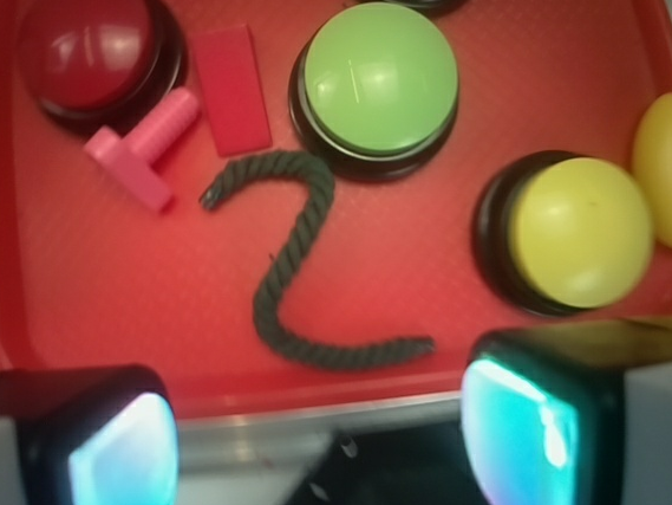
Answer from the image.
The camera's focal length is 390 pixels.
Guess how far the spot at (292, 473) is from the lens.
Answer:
19.8 centimeters
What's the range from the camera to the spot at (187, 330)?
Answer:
19.8 centimeters
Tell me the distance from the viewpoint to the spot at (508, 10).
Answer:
21.3 centimeters
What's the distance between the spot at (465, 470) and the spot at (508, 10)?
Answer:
24.6 centimeters
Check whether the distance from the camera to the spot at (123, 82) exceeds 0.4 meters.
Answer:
no
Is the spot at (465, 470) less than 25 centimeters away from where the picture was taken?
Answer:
yes
